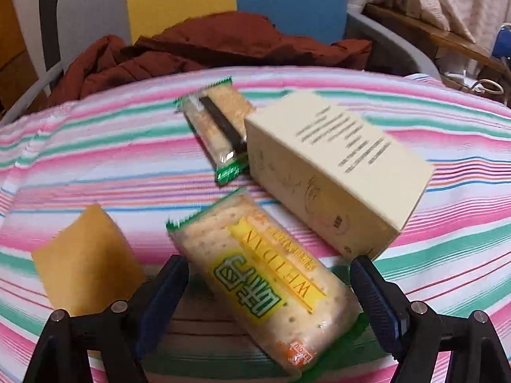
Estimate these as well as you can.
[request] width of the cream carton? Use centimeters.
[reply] 6.7
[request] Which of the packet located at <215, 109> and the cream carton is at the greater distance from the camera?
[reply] packet
